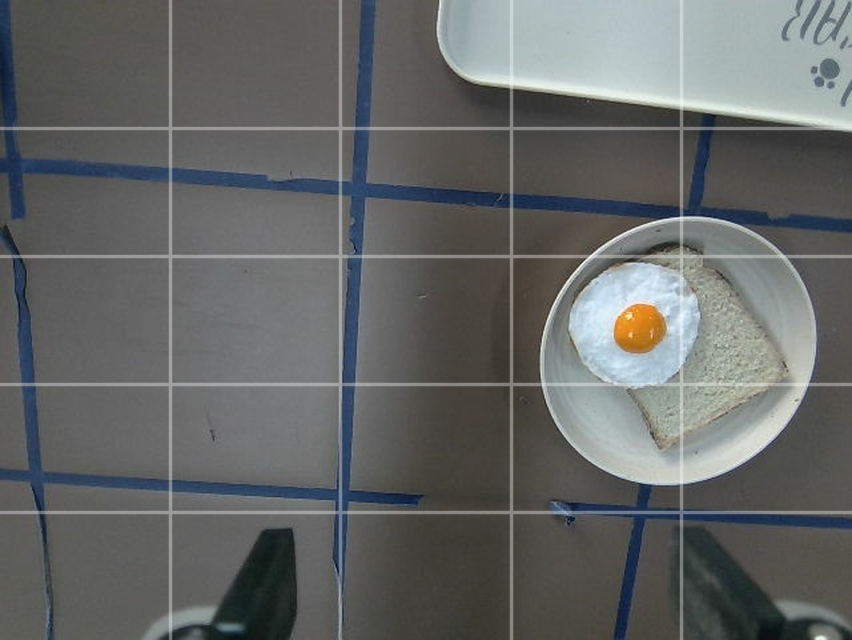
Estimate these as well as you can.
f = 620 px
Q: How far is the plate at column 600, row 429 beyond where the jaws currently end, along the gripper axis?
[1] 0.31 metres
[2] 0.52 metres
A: [1] 0.31 metres
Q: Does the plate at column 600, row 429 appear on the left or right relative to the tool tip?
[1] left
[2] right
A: [2] right
